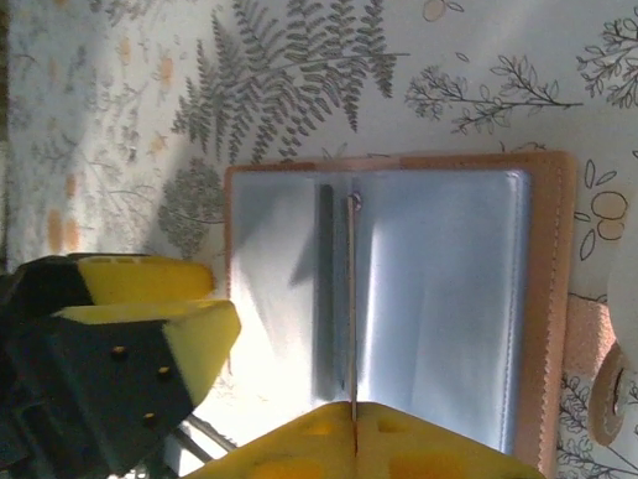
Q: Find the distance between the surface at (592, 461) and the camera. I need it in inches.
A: I'd estimate 5.1in.
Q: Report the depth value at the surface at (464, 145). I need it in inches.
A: Approximately 6.1in.
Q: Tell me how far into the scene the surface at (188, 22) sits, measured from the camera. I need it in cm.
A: Close to 26.9cm.
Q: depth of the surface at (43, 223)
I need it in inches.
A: I'd say 17.8in.
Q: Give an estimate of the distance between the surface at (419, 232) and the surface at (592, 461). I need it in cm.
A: Best guess: 8.3cm.
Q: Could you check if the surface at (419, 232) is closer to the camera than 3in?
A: No
